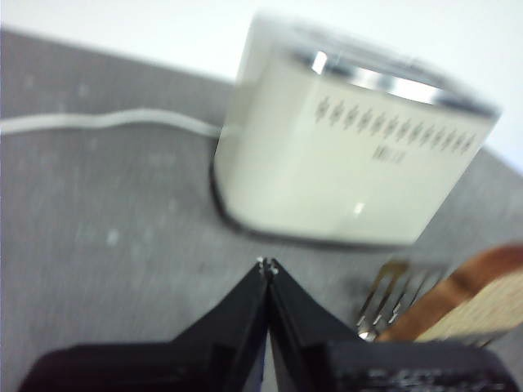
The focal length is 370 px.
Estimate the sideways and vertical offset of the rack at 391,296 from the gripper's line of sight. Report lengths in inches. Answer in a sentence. For the TCP to aim directly at the rack at 391,296, the required in-plane correction is 4.9 inches to the right and 6.1 inches down.
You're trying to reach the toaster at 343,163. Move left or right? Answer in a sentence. The side of the gripper that the toaster at 343,163 is on is the right.
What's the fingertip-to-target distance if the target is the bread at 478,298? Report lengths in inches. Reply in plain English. Straight-line range from the fingertips to the bread at 478,298: 6.4 inches.
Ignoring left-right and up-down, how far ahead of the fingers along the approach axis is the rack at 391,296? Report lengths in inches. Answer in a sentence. Along the tool axis, the rack at 391,296 sits beyond the tool tip by 7.9 inches.
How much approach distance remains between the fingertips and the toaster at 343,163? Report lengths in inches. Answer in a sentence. Along the tool axis, the toaster at 343,163 sits beyond the tool tip by 8.0 inches.
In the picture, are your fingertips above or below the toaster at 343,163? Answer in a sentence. In the picture, the fingertips are below the toaster at 343,163.
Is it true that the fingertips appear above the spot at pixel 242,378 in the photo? Yes.
